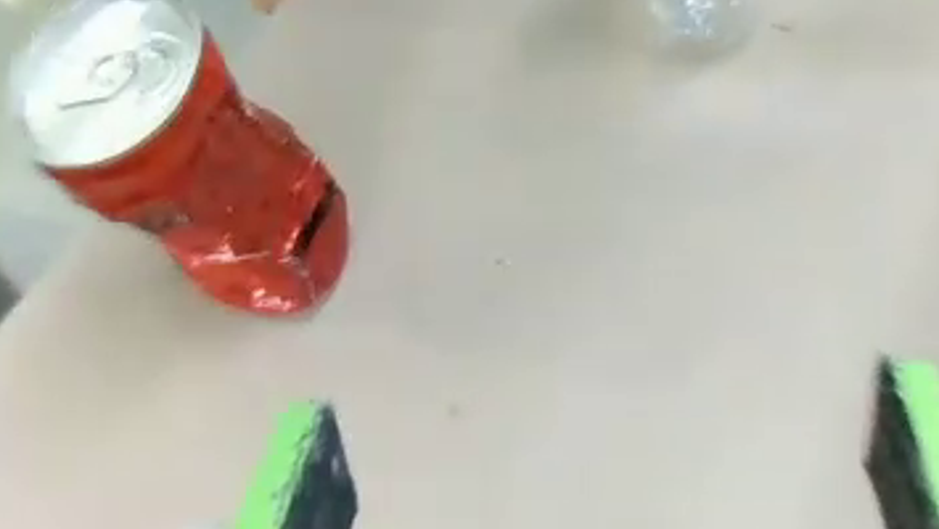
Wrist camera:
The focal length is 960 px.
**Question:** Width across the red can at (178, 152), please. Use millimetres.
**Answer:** Just about 44 millimetres.

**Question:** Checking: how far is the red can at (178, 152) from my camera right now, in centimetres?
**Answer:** 21 centimetres, roughly.

